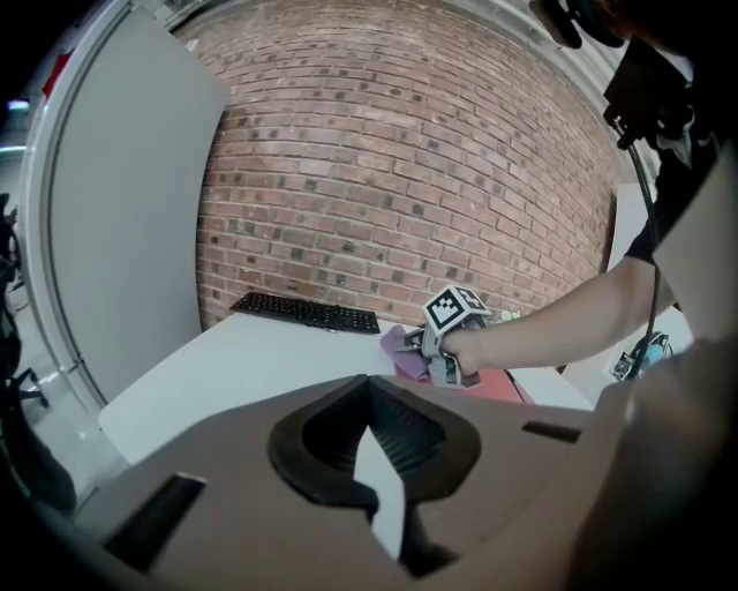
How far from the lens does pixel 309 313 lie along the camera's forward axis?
497 millimetres

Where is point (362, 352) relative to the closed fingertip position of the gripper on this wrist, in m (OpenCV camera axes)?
(-0.017, 0.099, 0.311)

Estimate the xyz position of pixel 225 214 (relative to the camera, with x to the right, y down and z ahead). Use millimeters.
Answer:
(-527, -292, 514)

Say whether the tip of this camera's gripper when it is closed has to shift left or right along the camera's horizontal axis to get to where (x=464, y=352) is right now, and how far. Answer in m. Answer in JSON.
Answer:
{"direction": "right", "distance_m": 0.143}

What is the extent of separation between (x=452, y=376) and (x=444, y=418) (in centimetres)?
23.1

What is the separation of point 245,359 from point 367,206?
1.747ft

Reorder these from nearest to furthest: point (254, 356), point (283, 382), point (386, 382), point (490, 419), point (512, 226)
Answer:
1. point (490, 419)
2. point (386, 382)
3. point (283, 382)
4. point (254, 356)
5. point (512, 226)

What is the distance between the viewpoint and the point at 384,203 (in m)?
0.52

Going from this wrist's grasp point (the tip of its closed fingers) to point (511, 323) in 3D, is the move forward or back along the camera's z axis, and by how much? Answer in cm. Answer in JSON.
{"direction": "forward", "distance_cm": 9.7}

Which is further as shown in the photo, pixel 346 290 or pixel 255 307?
pixel 346 290

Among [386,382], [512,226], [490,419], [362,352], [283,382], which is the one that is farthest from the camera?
[512,226]

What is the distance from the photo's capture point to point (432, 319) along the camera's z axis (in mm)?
270

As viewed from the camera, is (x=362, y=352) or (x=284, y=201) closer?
(x=362, y=352)

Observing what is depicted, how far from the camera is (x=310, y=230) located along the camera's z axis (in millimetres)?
546

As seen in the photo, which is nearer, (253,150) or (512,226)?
(253,150)

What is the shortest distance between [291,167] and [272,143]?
0.13m

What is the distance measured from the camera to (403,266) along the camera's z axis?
58.6 centimetres

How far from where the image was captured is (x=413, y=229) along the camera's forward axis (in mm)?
548

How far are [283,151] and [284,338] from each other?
1.958 ft

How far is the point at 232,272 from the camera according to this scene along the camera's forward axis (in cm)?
58.2

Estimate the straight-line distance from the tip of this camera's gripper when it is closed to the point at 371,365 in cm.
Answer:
29.6

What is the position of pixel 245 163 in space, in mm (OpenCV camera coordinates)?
(-434, -461, 461)

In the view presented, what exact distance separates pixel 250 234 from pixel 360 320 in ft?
1.62

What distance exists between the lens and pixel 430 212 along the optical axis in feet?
1.74

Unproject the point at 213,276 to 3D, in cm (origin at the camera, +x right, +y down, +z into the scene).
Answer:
(-63.1, -6.5, 58.4)

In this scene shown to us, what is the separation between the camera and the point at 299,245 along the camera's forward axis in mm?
560

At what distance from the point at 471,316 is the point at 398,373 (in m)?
0.21
